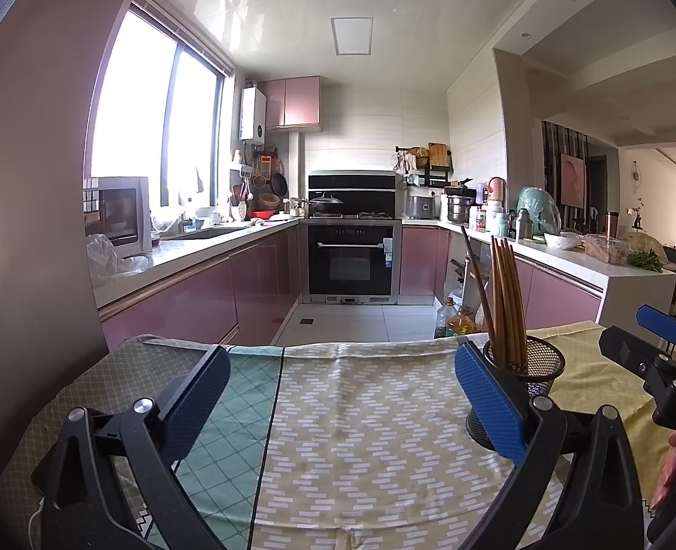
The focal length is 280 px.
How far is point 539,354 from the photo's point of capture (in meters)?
0.236

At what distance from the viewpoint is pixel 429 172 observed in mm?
2721

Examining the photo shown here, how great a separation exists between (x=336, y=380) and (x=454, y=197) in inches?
82.53

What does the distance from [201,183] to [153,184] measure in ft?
1.369

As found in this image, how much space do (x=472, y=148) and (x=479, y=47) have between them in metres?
0.937

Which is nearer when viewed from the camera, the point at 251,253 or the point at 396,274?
the point at 251,253

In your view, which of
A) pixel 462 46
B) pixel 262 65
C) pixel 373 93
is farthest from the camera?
pixel 373 93

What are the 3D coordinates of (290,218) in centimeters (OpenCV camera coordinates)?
(-40.2, -47.5, 231.6)

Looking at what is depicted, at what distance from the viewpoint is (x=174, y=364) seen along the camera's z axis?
34.6 centimetres

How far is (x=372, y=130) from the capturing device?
8.797 ft

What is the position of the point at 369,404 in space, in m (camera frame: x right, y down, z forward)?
(0.036, 0.153, 0.305)

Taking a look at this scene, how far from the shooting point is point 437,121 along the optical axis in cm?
260.9

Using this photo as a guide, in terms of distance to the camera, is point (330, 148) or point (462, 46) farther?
point (330, 148)

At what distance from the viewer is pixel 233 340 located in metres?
1.135

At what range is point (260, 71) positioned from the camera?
213.3cm

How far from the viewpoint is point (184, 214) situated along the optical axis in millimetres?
1426

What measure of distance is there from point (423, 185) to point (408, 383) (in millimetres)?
2750

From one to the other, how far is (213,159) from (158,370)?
2.261 meters

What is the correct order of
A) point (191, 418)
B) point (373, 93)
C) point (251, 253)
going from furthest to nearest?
point (373, 93), point (251, 253), point (191, 418)

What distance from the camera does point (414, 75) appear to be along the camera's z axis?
2.201 m

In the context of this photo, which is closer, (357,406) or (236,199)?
(357,406)

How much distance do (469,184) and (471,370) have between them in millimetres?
2283

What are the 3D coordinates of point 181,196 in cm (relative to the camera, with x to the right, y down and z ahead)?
(-88.9, -43.5, 136.3)
